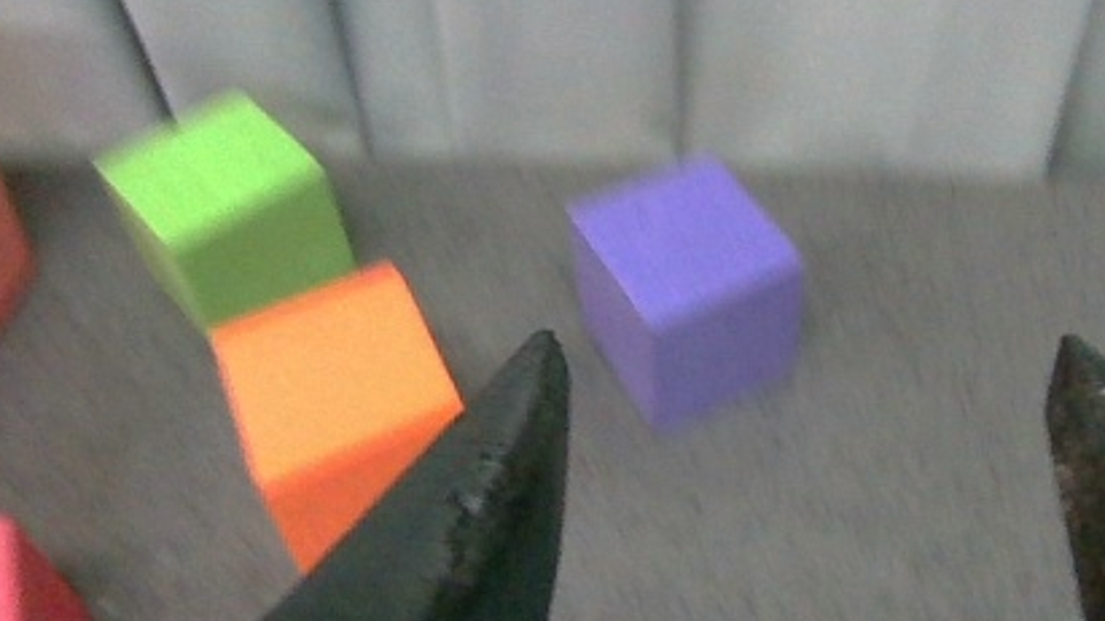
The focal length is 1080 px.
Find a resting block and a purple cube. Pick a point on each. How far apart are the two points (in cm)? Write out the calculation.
Resting block: pixel (337, 385), depth ≈ 31.5 cm
Purple cube: pixel (684, 270), depth ≈ 35.4 cm
Offset in the image plane ≈ 10.6 cm
Depth offset = 35.4 - 31.5 = 3.9 cm
Straight-line distance = sqrt(offset in the image plane^2 + depth offset^2) = sqrt(10.6^2 + 3.9^2) = 11.3 cm
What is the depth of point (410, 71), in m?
0.47
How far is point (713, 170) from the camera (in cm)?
39.0
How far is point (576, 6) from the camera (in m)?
0.43
